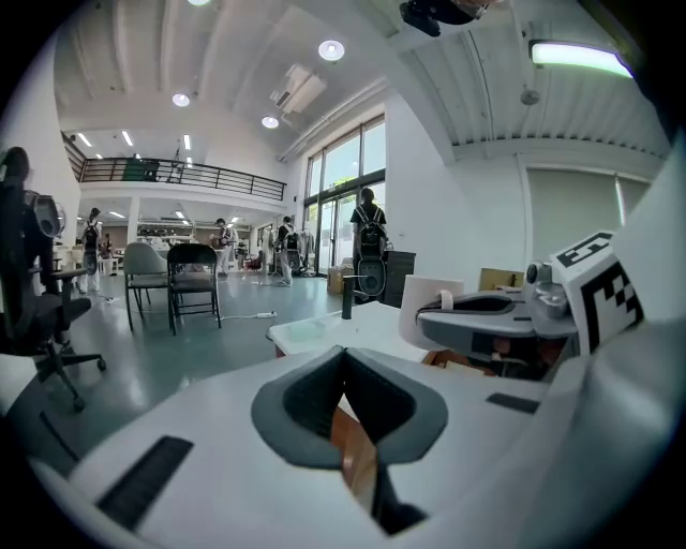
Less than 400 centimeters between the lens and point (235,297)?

Yes

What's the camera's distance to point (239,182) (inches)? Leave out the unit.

183.3

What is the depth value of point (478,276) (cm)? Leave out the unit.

189.9

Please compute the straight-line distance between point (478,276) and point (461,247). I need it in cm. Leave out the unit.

48.9

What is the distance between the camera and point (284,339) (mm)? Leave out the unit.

438

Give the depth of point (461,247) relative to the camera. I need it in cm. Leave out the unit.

206.2

